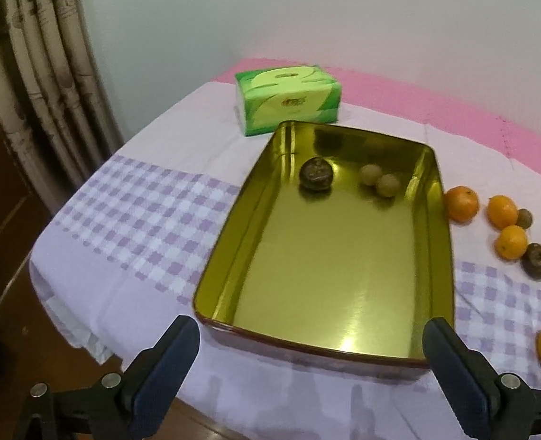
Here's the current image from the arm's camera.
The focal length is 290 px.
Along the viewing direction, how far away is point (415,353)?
18.8cm
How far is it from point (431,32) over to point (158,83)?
74.9cm
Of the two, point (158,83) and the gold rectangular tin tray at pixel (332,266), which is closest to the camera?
the gold rectangular tin tray at pixel (332,266)
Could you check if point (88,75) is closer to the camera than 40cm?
no
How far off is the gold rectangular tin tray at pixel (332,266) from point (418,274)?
8.0cm
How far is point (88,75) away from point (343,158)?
101.2cm
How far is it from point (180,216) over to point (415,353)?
25.4cm
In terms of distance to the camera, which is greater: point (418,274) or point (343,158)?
point (343,158)
